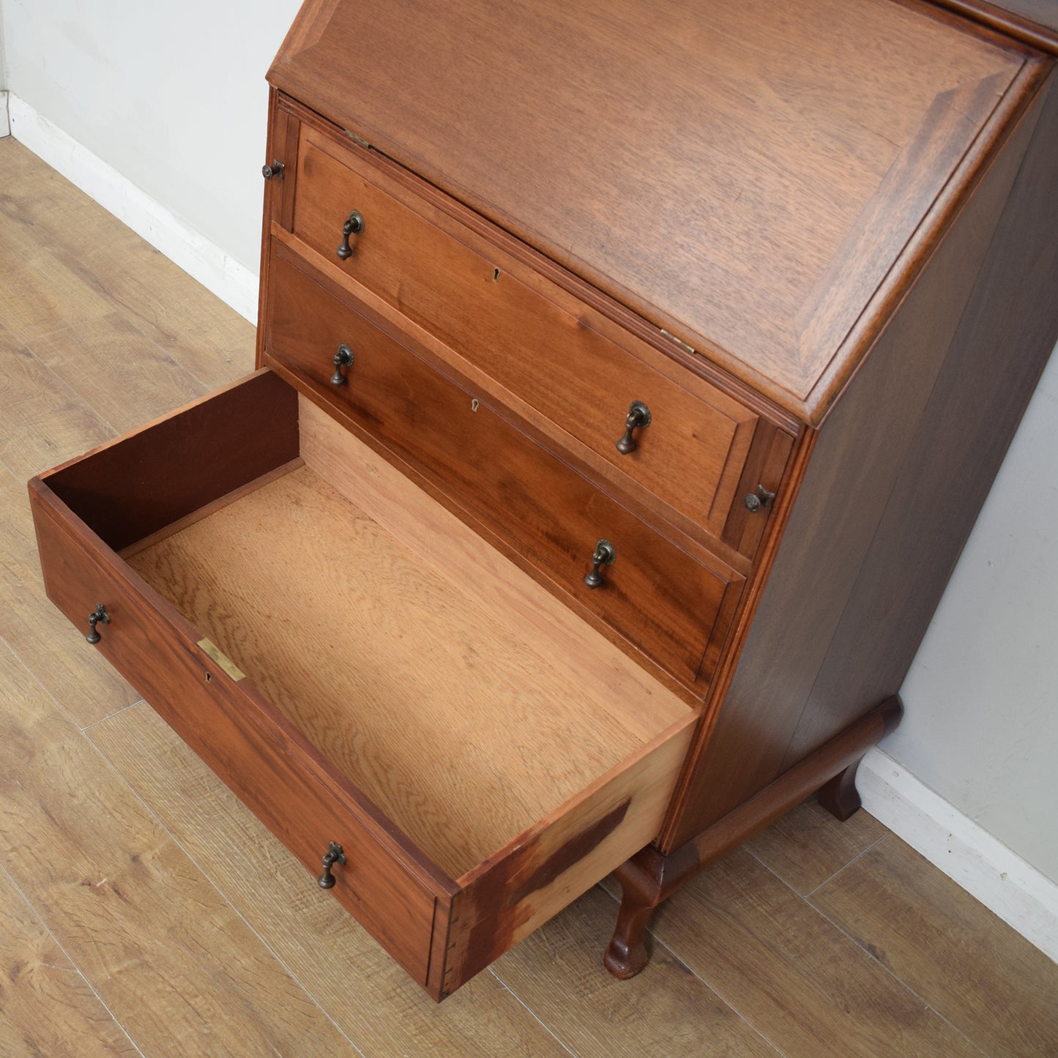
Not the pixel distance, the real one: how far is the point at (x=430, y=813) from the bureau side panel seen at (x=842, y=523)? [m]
roughly 0.51 m

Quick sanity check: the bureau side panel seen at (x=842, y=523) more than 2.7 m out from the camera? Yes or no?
No

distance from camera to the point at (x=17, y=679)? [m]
Roughly 2.36 m.

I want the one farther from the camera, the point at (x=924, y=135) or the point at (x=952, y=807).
It's the point at (x=952, y=807).

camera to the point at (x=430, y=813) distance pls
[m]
About 2.02 m.

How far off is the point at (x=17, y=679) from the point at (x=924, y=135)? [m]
About 1.27 m.

